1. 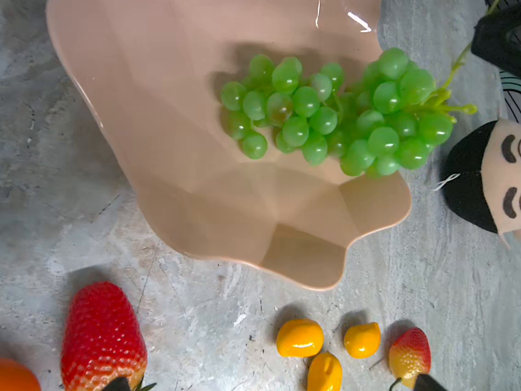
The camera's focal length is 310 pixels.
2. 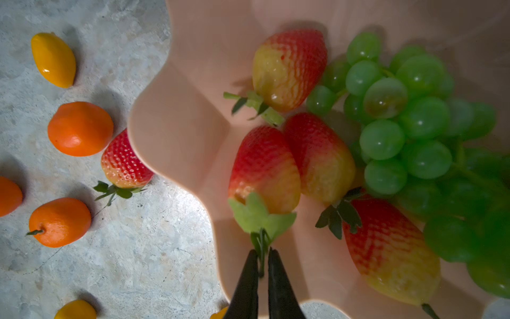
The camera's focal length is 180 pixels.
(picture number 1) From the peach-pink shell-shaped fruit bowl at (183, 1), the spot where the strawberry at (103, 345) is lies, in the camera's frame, 0.026 metres left, 0.196 metres down and 0.050 metres back.
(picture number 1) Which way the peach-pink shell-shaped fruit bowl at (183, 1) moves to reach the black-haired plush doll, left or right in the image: right.
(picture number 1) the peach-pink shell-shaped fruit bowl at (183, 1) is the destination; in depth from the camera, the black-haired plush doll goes closer
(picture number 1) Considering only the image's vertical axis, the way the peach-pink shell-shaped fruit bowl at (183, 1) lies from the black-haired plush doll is up.
